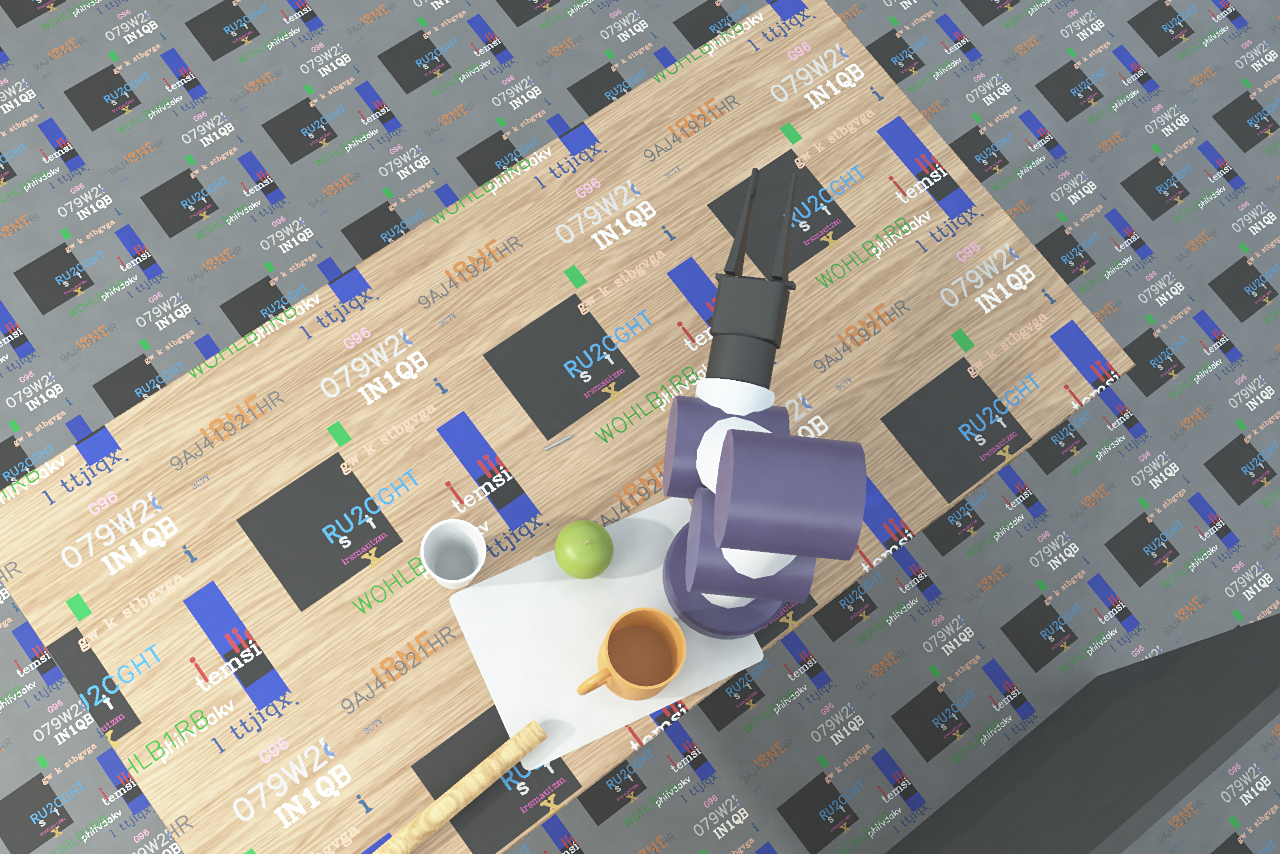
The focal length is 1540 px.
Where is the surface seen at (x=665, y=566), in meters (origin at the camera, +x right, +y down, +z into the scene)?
(0.028, 0.155, 1.709)

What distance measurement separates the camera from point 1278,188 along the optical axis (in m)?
2.83

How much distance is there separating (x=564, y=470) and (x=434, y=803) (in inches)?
15.59

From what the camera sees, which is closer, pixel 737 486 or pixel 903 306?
pixel 737 486

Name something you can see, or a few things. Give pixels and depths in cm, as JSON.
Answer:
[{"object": "mug", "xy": [638, 655], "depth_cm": 170.5}]

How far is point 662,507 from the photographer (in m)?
1.76

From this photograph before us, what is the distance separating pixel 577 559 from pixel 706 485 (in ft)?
0.62

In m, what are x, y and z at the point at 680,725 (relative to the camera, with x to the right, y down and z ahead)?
(0.064, 0.472, 2.435)

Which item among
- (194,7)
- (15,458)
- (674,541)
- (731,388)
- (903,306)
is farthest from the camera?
(194,7)

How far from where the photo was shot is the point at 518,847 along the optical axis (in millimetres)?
2356

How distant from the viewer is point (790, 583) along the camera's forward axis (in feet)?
5.06

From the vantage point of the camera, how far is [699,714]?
2443 millimetres

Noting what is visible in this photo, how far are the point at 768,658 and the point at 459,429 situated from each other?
906 mm

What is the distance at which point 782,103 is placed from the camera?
192.7 cm

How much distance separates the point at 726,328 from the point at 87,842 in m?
1.34

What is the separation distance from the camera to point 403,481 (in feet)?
5.71

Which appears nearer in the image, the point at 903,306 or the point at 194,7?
the point at 903,306

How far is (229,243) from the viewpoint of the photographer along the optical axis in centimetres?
258.8
